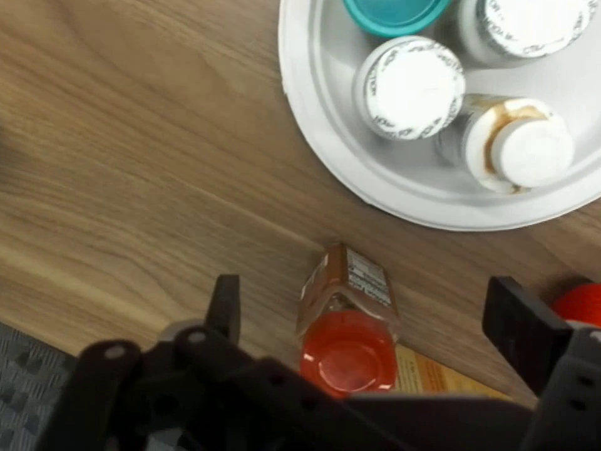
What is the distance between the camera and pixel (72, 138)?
29.1 centimeters
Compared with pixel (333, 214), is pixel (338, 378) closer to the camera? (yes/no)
yes
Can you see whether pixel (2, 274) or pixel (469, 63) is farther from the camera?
pixel (2, 274)
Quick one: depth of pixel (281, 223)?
29.8 centimeters
